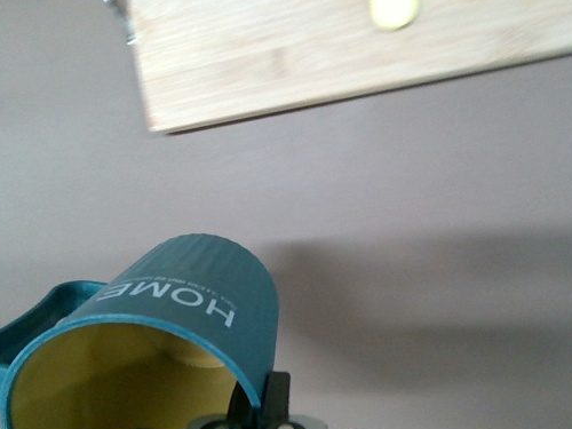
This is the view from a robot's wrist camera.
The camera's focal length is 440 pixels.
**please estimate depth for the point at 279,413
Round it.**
Estimated at 0.13 meters.

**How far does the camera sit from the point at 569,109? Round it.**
Approximately 0.26 meters.

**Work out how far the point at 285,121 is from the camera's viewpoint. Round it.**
It's about 0.30 meters away.

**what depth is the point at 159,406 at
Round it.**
About 0.20 meters.

